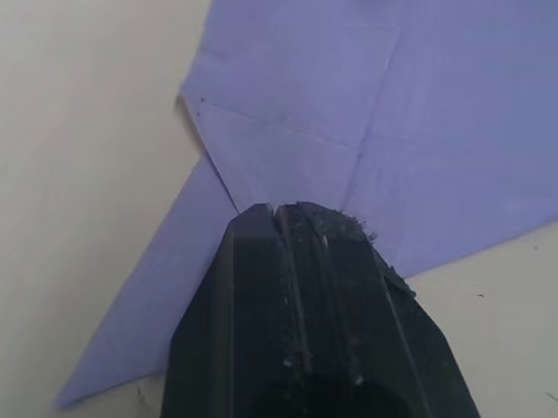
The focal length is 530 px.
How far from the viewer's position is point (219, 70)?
109 mm

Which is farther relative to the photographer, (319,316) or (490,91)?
(490,91)

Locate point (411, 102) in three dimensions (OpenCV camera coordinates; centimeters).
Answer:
(2.7, -2.2, 11.0)

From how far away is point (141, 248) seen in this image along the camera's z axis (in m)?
0.096

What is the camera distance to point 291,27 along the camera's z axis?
11.1 centimetres

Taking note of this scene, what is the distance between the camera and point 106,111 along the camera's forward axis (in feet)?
0.357

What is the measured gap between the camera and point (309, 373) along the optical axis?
0.058 m

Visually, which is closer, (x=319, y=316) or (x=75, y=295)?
(x=319, y=316)

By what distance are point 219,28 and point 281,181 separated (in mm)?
38

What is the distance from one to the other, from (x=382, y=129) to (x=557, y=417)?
0.059m

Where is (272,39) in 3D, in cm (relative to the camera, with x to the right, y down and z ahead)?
(-0.1, -3.6, 11.0)

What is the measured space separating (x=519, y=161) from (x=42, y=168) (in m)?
0.096

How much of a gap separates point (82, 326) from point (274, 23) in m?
0.072

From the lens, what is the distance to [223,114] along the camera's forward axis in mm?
106

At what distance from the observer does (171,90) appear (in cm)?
11.0

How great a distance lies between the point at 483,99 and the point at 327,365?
0.249ft

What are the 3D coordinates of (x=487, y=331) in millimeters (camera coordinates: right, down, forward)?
(36, 21, 96)

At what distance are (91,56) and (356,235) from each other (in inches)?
2.98

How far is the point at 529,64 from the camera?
114mm

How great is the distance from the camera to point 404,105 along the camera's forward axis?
11.0 centimetres
